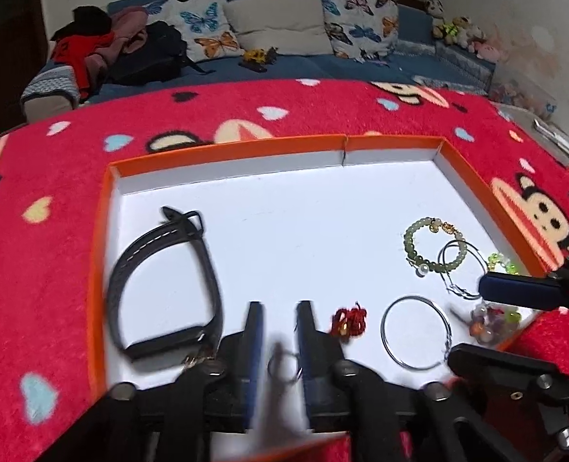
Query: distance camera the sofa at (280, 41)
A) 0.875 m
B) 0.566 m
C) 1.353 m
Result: C)
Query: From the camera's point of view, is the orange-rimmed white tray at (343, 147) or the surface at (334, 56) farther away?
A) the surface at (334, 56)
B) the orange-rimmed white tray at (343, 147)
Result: A)
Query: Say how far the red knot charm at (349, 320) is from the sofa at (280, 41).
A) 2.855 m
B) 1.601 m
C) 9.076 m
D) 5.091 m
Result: B)
